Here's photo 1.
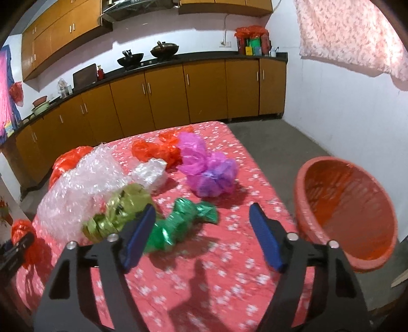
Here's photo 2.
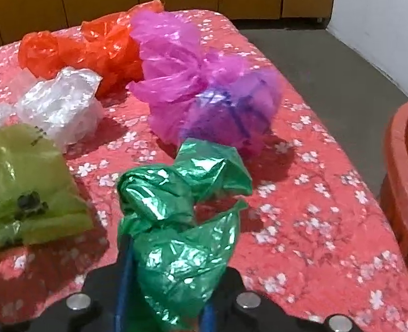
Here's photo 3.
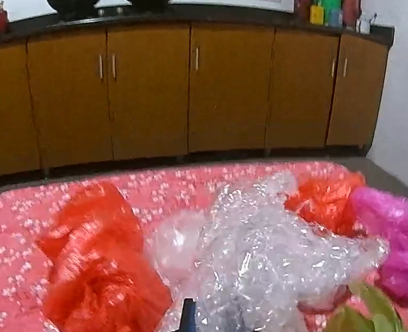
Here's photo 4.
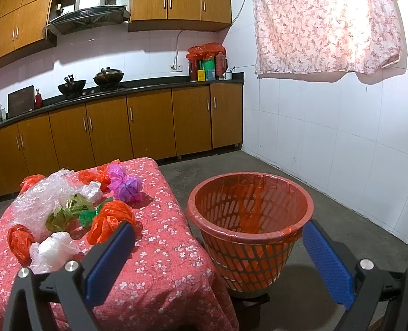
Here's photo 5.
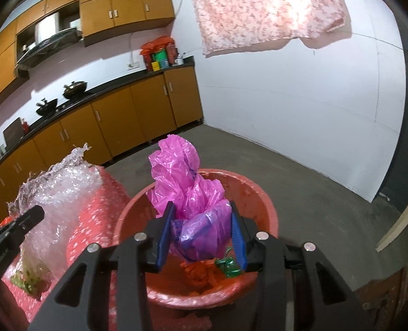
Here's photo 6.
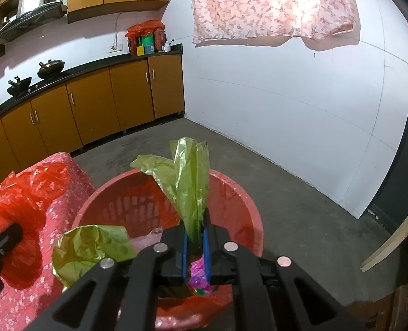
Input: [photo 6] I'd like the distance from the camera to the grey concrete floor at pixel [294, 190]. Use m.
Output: 0.953
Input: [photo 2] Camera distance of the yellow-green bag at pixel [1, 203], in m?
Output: 0.105
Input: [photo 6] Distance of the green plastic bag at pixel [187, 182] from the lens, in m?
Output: 0.097
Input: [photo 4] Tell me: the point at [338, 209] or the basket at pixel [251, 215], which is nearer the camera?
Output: basket at pixel [251, 215]
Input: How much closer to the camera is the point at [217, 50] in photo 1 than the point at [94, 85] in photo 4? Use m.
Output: 0.269
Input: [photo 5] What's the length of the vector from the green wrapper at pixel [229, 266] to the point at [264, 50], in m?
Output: 1.194
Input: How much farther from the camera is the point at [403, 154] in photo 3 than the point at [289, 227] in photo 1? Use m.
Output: 1.441
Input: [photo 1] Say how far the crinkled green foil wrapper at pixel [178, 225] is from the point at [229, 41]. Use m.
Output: 2.231
